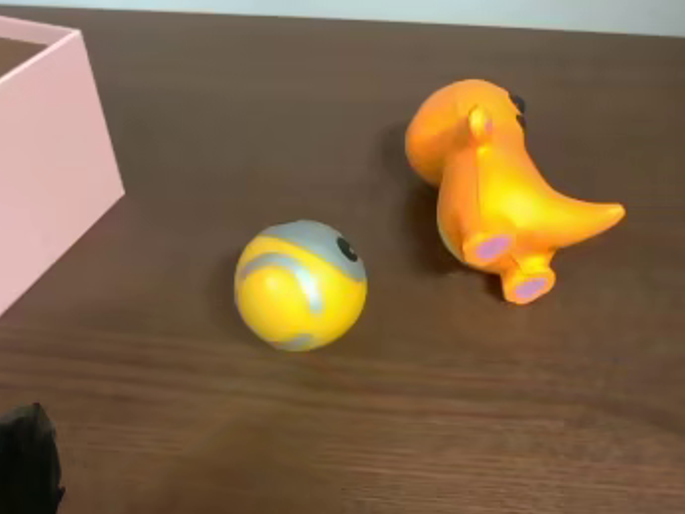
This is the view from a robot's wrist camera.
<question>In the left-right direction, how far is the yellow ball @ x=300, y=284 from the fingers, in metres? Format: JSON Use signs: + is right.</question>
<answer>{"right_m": -0.030}</answer>
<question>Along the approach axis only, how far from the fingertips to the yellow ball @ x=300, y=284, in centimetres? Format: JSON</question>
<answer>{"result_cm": 16.6}</answer>
